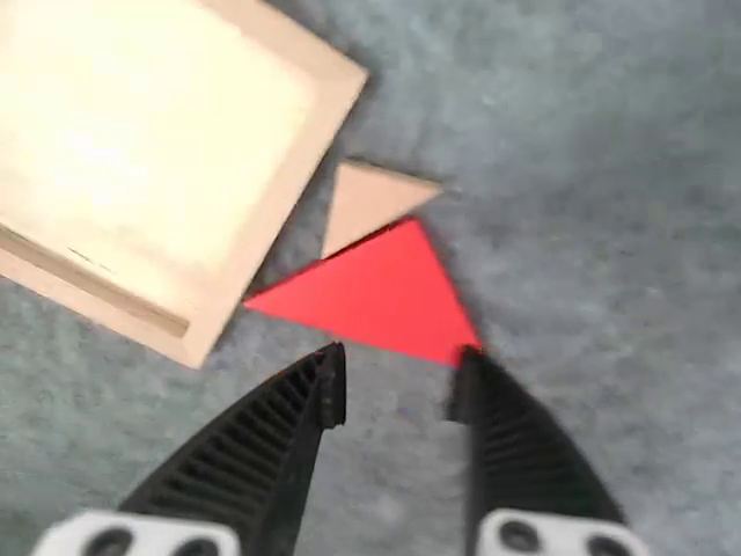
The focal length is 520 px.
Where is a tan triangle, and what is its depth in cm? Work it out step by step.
Pixel: (367, 197)
Edges: (348, 159), (383, 226)
Apparent size = sqrt((383 - 348)**2 + (226 - 159)**2) = 76 px
Real size ~ 2.5 cm
Distance = focal length * real size / apparent size = 520 * 2.5 / 76 = 17.1 cm
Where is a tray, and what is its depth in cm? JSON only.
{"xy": [284, 209], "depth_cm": 17.4}
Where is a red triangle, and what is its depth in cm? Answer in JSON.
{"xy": [373, 295], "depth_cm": 18.6}
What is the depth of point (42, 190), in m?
0.17
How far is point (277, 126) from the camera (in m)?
0.17
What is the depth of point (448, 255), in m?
0.19
